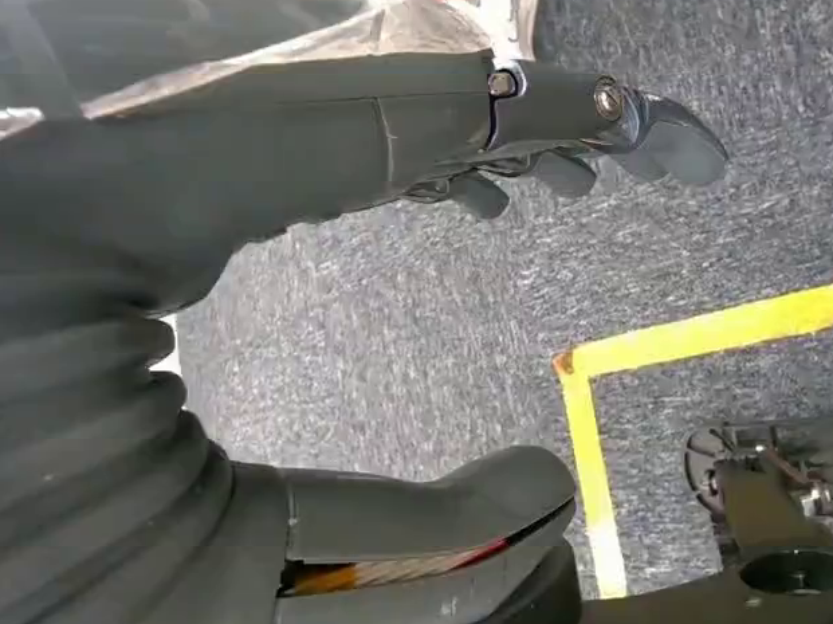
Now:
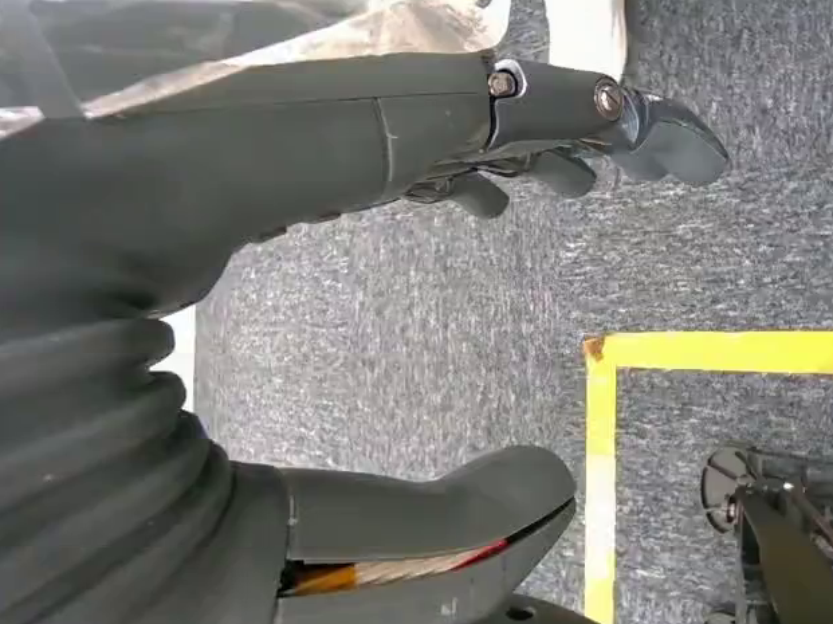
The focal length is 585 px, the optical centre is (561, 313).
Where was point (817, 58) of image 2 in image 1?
[707, 59]
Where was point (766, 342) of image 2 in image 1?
[717, 322]
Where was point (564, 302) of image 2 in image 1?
[529, 327]
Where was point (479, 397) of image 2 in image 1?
[468, 436]
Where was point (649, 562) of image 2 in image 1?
[656, 558]
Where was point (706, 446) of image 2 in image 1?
[683, 432]
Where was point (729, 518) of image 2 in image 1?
[713, 491]
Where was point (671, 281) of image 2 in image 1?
[621, 285]
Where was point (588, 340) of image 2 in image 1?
[557, 357]
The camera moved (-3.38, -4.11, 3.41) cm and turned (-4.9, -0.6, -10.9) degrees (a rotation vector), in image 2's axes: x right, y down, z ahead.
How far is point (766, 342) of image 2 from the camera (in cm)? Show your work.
Match in image 1: (717, 322)
Lens distortion: small
Without the rotation = (717, 322) rotated by (4.9, 0.6, 10.9) degrees = (724, 302)
Parallax in x = 724 - 766 = -42 px
Pixels from centre = 724 - 561 = 163 px
Depth = (focal length * move right - pixels from centre * move ahead) / parallax = (585 * (-3.38) - 163 * 3.41) / (-42) = (-1977.3 - 555.83) / (-42) = -2533.13 / (-42) = 60.3 cm
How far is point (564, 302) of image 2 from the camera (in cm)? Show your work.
Match in image 1: (529, 327)
Lens distortion: small
Without the rotation = (529, 327) rotated by (4.9, 0.6, 10.9) degrees = (538, 271)
Parallax in y = 271 - 302 = -31 px
Pixels from centre = 271 - 313 = -42 px
Depth = (focal length * move down - pixels from centre * move ahead) / parallax = (585 * (-4.11) - (-42) * 3.41) / (-31) = (-2404.35 - (-143.22)) / (-31) = -2261.13 / (-31) = 72.9 cm
